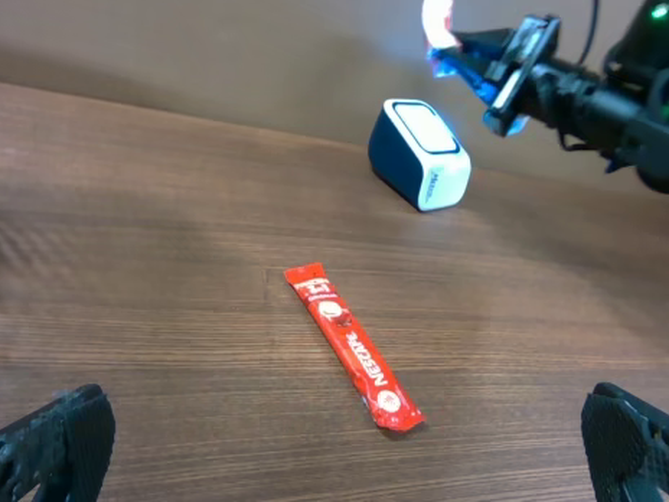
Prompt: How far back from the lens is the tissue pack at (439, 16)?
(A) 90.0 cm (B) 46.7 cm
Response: (B)

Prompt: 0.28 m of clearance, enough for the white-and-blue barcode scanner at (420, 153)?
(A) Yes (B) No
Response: (A)

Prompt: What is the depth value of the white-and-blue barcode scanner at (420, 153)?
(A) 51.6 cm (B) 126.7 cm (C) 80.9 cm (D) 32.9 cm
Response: (A)

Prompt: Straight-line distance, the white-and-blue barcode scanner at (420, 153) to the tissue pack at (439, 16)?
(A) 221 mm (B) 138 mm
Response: (B)

